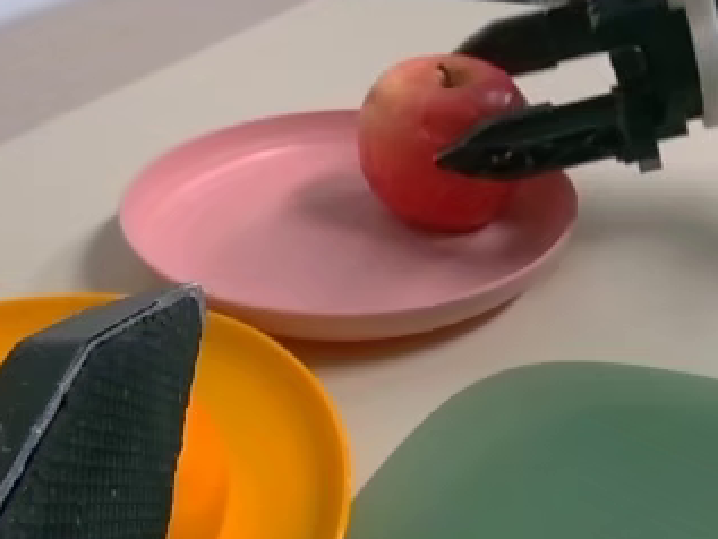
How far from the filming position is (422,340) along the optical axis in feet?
1.09

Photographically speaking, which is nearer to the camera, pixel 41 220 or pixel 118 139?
pixel 41 220

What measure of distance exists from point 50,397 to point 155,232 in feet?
1.07

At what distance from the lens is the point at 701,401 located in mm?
290

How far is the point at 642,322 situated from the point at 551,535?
114 mm

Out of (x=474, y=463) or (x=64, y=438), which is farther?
(x=474, y=463)

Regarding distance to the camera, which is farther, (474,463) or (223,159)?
(223,159)

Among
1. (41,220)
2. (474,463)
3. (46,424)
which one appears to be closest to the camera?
(46,424)

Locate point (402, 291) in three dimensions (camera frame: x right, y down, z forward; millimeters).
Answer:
(17, 8, 354)

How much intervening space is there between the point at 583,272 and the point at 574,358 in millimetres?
58

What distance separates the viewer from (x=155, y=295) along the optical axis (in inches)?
3.85

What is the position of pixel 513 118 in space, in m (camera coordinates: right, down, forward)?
(0.061, -0.060, 0.349)

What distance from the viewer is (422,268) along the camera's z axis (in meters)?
0.37

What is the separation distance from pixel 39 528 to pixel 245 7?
2.472 feet

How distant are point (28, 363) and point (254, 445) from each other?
0.20m

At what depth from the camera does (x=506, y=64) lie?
387 mm

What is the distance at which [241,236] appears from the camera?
0.40 m

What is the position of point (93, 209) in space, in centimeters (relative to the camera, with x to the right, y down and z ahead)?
(-12.7, -2.9, 44.3)

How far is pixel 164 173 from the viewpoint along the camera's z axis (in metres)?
0.42

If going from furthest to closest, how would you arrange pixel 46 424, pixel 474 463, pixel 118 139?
pixel 118 139, pixel 474 463, pixel 46 424

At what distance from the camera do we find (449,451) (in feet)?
0.92

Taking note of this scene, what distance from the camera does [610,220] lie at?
40.0 cm

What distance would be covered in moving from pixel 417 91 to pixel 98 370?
0.30 meters
